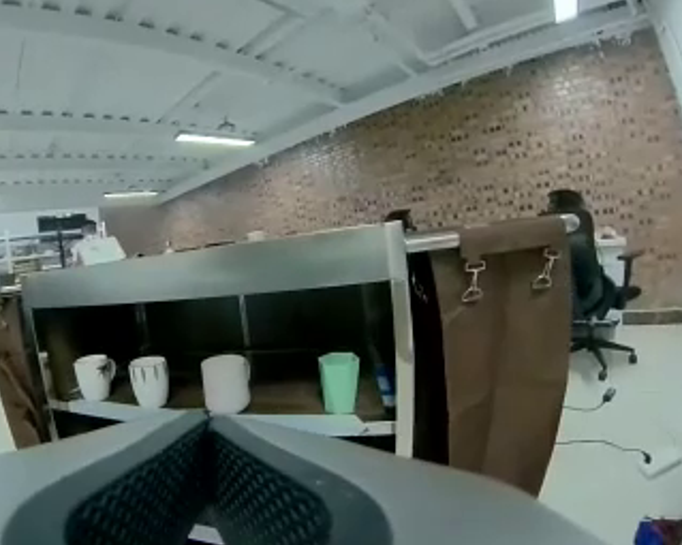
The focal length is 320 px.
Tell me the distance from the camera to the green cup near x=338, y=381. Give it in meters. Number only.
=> 0.537
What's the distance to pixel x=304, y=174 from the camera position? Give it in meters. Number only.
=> 4.303
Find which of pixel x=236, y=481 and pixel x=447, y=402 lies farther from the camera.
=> pixel x=447, y=402
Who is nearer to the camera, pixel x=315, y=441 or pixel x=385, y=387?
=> pixel x=315, y=441
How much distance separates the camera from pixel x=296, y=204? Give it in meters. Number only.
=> 4.431
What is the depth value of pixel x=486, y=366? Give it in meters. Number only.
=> 0.533
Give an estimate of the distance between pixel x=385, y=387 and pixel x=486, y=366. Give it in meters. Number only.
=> 0.192
